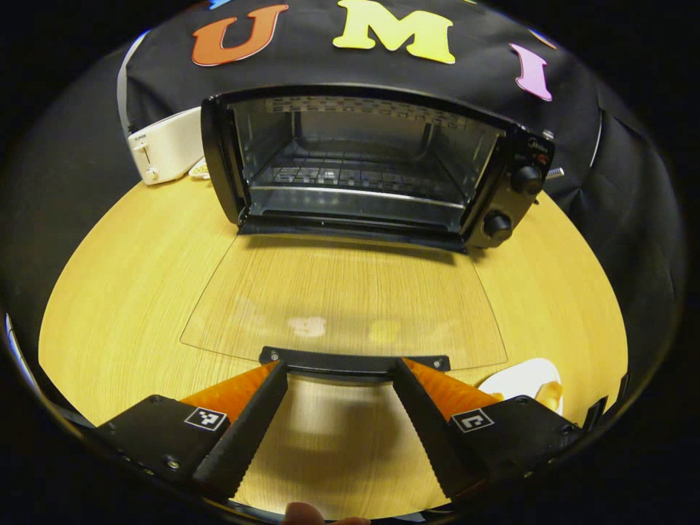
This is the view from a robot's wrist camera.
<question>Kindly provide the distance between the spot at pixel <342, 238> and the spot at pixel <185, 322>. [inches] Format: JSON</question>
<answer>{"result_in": 7.3}</answer>
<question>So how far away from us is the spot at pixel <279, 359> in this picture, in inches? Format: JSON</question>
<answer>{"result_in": 5.6}</answer>
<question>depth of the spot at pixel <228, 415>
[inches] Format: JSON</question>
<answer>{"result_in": 2.8}</answer>
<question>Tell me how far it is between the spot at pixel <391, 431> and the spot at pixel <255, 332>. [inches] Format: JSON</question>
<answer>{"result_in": 5.7}</answer>
